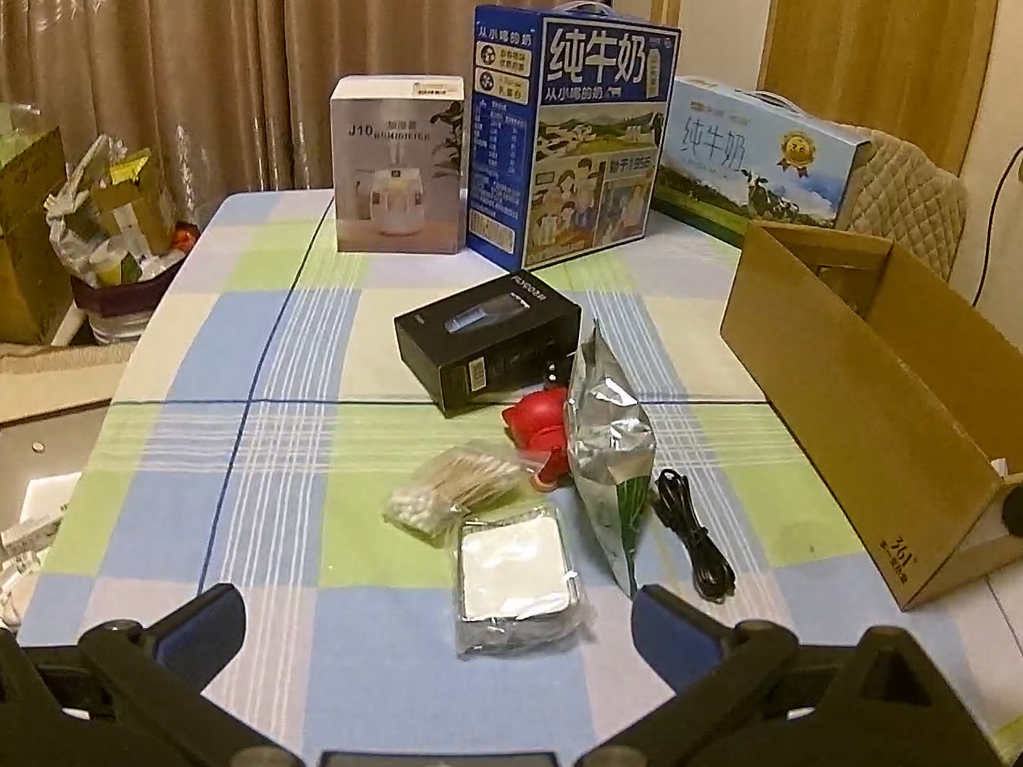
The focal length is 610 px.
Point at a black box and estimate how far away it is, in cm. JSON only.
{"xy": [486, 339], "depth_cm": 44.1}
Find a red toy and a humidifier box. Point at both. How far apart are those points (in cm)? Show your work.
Red toy: at (535, 423), depth ≈ 41.0 cm
Humidifier box: at (396, 127), depth ≈ 54.1 cm
Difference in the image plane ≈ 31.9 cm
Depth difference = 54.1 − 41.0 = 13.1 cm
Straight-line distance = √(difference in the image plane² + depth difference²) = √(31.9² + 13.1²) = 34.5 cm
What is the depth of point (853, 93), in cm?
65.7
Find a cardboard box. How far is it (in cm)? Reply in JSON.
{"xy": [571, 91], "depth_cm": 49.6}
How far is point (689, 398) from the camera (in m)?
0.484
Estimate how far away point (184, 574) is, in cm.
34.2
